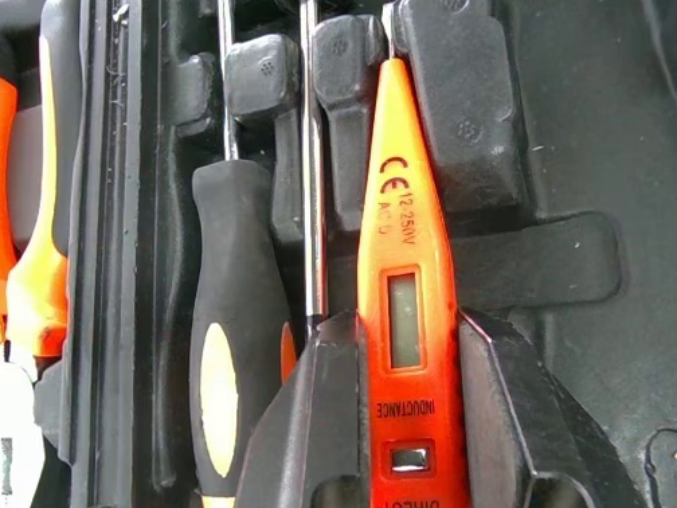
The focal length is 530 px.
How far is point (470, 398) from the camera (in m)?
0.083
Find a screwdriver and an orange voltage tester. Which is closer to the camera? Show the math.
Screwdriver: pixel (237, 378), depth ≈ 11.2 cm
Orange voltage tester: pixel (400, 378), depth ≈ 8.7 cm
Depths: 8.7 < 11.2
Answer: orange voltage tester
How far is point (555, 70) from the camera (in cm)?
11.7
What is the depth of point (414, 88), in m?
0.112
